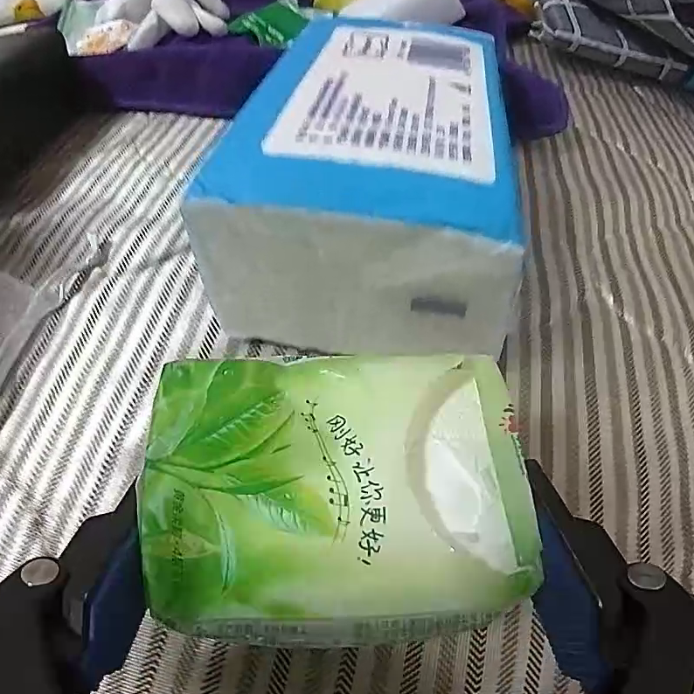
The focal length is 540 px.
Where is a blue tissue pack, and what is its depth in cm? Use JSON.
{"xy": [355, 214], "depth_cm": 12.5}
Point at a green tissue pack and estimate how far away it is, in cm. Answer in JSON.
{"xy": [350, 498], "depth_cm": 9.2}
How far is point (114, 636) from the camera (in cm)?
7.0
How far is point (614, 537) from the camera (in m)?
0.131
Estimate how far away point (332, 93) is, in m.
0.163
